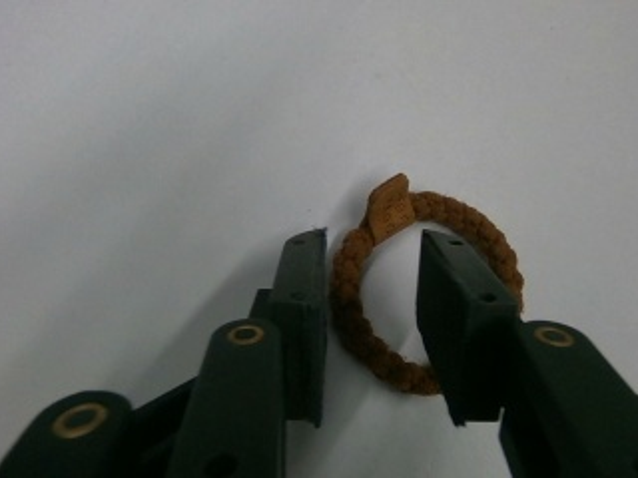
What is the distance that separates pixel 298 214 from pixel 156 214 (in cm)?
3.9

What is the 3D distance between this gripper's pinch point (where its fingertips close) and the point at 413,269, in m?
0.02

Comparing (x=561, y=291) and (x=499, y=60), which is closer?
(x=561, y=291)

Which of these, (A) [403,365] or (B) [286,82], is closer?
(A) [403,365]

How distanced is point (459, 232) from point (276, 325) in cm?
7.5

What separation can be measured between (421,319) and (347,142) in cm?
5.9

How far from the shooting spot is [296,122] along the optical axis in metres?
0.14

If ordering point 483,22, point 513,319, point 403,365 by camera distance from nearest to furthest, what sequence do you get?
point 513,319 → point 403,365 → point 483,22

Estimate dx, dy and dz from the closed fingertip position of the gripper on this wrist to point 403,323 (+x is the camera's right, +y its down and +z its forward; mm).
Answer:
(10, 16, 8)

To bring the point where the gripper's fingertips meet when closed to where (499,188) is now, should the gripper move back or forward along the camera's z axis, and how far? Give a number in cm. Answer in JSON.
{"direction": "forward", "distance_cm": 2.4}

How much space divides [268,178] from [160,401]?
7.6cm

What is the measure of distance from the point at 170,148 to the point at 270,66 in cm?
4.2

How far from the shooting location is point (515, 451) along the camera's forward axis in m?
0.07

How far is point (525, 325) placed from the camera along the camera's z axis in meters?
0.07

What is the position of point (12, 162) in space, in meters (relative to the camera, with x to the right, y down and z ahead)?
(-0.084, -0.021, 0.121)

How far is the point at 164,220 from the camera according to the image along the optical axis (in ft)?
0.40

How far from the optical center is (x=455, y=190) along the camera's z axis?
13.5cm

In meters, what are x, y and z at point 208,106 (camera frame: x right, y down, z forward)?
(-0.033, -0.040, 0.133)

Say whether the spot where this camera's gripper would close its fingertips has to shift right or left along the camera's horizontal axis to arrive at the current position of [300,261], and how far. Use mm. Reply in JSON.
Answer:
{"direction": "left", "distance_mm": 18}

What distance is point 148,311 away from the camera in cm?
11.5

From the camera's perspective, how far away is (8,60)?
12.9cm

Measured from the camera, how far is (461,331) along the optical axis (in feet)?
0.24

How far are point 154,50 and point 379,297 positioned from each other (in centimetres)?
10.3

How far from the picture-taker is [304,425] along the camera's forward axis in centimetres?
11.1

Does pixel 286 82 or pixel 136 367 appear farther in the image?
pixel 286 82

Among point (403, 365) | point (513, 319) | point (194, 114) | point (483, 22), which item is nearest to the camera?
point (513, 319)

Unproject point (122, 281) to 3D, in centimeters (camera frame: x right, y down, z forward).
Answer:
(-5.2, 1.1, 11.6)
